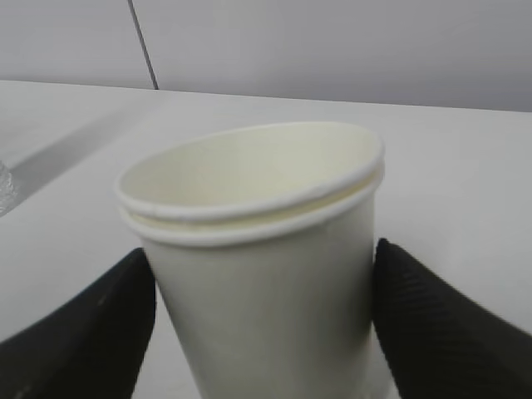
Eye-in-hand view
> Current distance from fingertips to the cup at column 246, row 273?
3.6 cm
